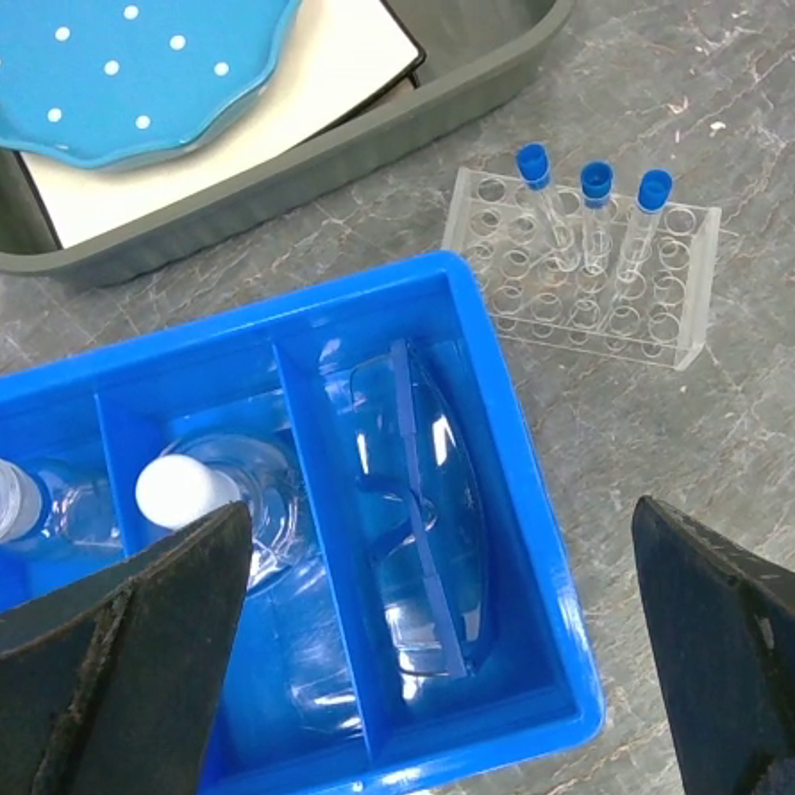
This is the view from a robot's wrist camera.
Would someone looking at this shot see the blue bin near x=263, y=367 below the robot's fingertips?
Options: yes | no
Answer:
no
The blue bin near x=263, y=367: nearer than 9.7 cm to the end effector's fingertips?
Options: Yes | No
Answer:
No
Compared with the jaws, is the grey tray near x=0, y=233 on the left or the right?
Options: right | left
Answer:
left
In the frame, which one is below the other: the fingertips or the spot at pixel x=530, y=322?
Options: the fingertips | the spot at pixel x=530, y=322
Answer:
the fingertips
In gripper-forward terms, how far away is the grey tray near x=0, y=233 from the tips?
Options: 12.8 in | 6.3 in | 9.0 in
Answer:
9.0 in
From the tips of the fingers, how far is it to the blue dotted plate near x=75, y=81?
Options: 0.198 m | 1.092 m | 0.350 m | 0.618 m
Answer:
0.350 m
